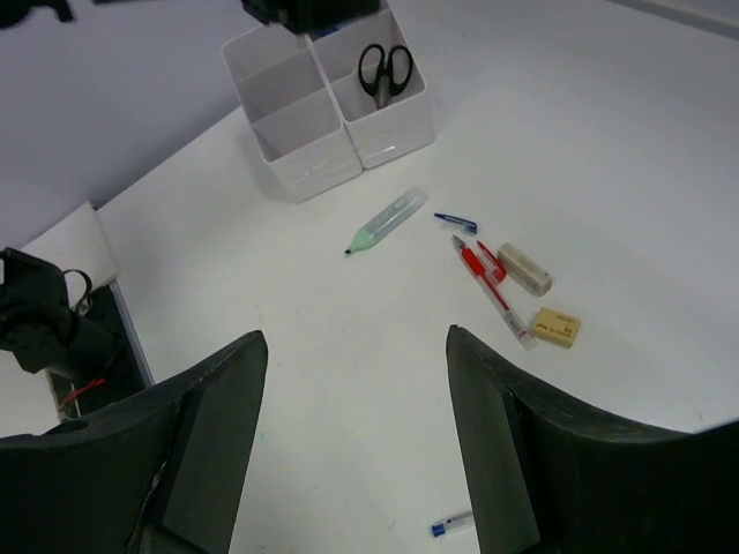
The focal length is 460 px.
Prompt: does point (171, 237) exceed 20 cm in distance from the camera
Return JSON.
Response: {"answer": true}

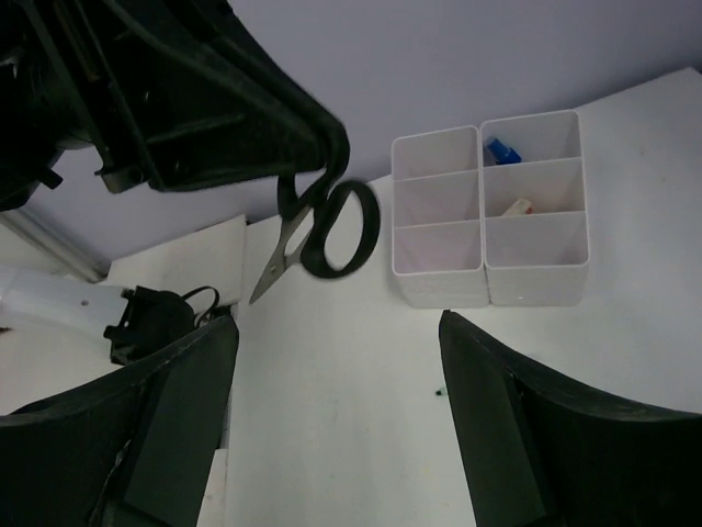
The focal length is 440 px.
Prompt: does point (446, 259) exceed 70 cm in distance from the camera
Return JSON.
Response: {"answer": false}

